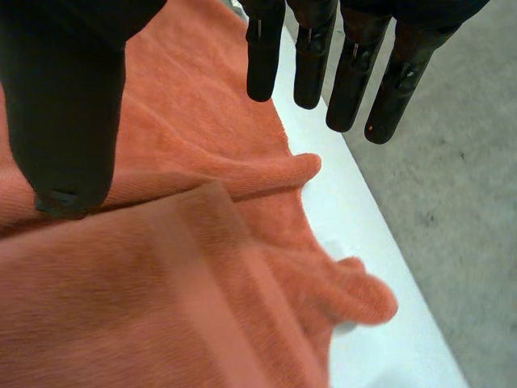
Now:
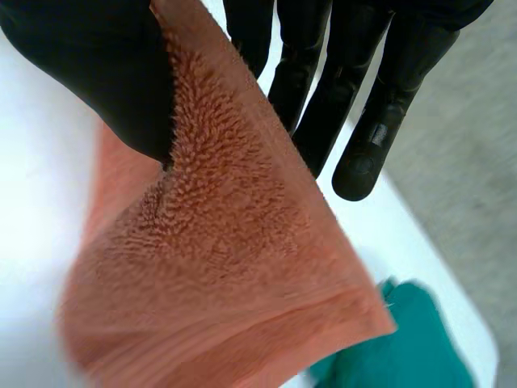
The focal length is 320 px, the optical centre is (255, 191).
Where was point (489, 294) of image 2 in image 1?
out of view
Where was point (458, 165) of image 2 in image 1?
[497, 278]
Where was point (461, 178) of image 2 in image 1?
[499, 293]
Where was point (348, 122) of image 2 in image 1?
[377, 205]
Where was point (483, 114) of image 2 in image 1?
out of view
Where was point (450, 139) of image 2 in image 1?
[490, 247]
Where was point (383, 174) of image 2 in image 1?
[408, 268]
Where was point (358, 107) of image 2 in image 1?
[389, 191]
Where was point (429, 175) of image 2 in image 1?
[461, 280]
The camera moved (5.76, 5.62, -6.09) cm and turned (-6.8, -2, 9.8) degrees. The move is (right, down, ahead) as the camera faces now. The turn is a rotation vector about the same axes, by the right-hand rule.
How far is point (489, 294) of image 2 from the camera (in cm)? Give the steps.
Match in image 1: out of view, so can't triangulate
Depth by eye ≈ 56.6 cm
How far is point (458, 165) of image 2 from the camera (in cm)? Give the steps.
Match in image 1: (497, 278)
Lens distortion: small
Without the rotation = (497, 278) rotated by (6.8, 2, -9.8) degrees = (519, 197)
Disparity in x = 519 - 458 = 61 px
Pixels from centre = 519 - 255 = 264 px
Depth = (focal length * move right - pixels from centre * move ahead) / disparity = (320 * 5.76 - 264 * (-6.09)) / 61 = (1843.2 - (-1607.76)) / 61 = 3450.96 / 61 = 56.6 cm
